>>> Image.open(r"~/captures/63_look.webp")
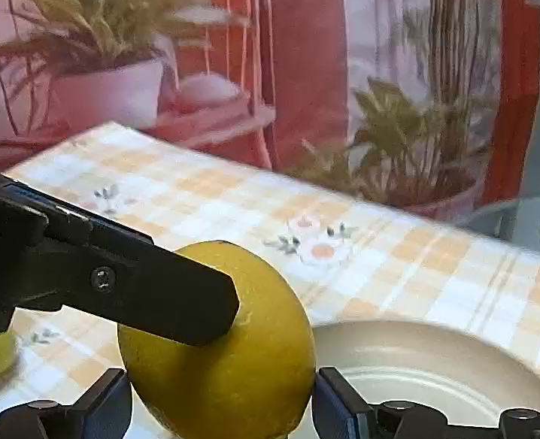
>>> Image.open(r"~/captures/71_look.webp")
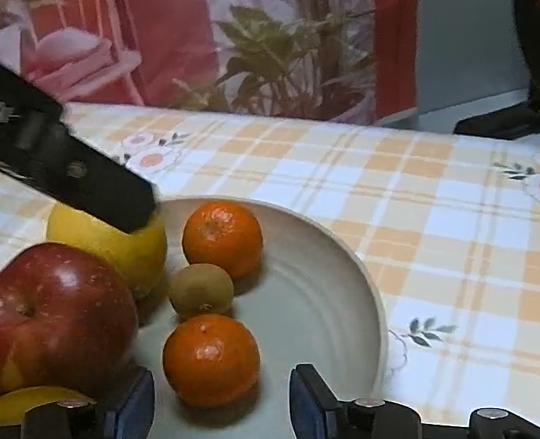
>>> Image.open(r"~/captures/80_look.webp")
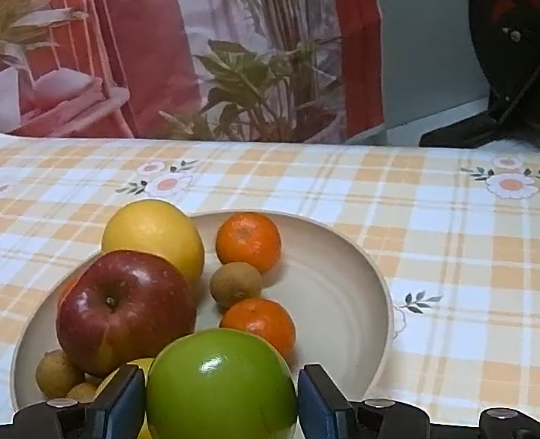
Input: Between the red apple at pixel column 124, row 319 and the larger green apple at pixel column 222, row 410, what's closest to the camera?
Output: the larger green apple
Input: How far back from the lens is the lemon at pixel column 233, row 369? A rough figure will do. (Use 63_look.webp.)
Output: 14 centimetres
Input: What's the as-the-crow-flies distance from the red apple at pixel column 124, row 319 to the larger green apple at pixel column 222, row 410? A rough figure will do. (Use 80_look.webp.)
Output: 13 centimetres
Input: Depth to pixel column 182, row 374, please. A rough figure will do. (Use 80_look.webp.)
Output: 12 centimetres
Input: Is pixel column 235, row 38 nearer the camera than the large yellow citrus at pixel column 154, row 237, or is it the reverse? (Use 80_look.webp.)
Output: the large yellow citrus at pixel column 154, row 237
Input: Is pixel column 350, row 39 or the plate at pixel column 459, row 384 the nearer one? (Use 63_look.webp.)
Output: the plate at pixel column 459, row 384
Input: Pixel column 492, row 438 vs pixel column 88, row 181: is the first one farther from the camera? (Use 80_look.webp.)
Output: no
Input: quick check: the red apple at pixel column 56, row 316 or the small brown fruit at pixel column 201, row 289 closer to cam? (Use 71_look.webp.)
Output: the red apple
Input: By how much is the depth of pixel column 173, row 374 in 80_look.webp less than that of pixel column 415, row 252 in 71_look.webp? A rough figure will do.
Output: 15 centimetres
